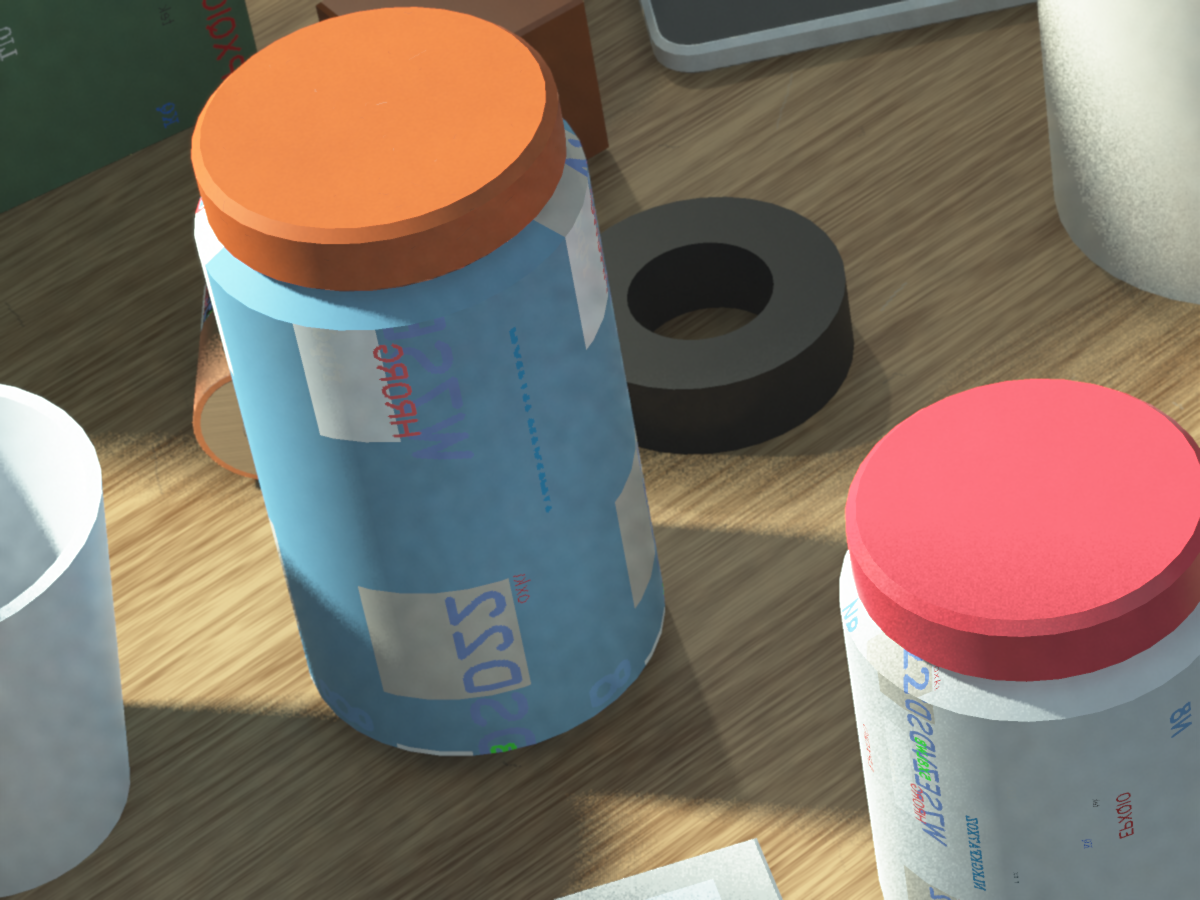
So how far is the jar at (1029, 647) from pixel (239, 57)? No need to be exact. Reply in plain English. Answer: Close to 36 centimetres.
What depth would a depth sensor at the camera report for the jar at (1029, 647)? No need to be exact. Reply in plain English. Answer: Depth: 73 centimetres.
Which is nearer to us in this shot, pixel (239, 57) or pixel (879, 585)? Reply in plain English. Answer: pixel (879, 585)
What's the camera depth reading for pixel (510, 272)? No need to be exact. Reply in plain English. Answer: 78 centimetres, roughly.
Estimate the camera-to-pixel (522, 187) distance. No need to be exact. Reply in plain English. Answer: Roughly 78 centimetres.
